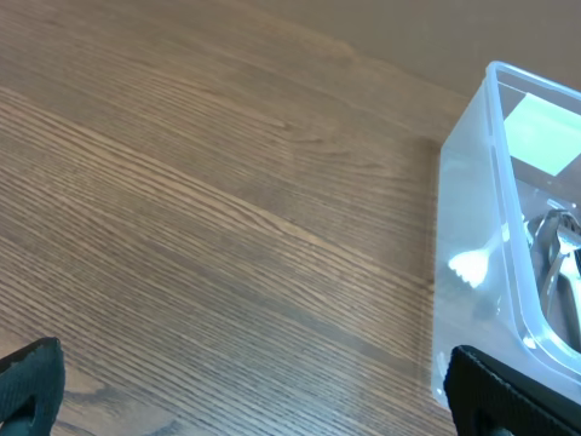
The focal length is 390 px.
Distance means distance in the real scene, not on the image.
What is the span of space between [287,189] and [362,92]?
222 millimetres

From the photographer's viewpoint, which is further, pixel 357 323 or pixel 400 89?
pixel 400 89

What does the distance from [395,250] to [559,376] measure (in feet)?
0.51

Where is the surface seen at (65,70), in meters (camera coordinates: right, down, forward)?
(-0.205, -0.135, 0.342)

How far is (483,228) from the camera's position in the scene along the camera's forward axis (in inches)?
10.15

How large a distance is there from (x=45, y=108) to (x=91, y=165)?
0.08 metres

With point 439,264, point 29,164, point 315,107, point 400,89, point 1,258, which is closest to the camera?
point 1,258

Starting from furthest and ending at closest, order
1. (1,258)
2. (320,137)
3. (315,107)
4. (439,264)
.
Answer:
(315,107) → (320,137) → (439,264) → (1,258)

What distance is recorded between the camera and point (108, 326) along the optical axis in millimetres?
210

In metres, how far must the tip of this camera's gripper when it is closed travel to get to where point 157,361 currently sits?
0.14

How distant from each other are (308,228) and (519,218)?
5.48 inches

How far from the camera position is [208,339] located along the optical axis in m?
0.22

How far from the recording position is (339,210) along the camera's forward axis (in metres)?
0.33

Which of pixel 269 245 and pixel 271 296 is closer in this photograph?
pixel 271 296

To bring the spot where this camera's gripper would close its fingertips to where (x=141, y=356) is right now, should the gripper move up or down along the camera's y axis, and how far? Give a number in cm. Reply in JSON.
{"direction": "down", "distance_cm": 4.1}

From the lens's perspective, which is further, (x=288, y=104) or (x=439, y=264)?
(x=288, y=104)

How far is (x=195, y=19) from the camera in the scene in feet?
1.59

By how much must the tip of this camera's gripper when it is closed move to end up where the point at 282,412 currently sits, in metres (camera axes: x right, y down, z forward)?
(0.004, 0.071, 0.117)

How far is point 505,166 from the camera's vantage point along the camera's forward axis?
25.9 cm

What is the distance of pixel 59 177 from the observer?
0.26 m

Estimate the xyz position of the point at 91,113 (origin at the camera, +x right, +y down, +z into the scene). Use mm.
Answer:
(-167, -88, 315)

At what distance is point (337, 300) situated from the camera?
271mm

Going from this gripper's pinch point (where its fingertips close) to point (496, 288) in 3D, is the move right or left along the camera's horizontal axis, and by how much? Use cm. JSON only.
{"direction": "right", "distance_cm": 11.7}

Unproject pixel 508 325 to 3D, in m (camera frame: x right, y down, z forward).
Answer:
(0.101, 0.050, 0.190)

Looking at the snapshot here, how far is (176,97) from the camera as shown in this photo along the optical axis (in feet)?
1.20

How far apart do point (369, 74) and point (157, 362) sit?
0.45m

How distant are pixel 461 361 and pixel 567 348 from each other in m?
0.11
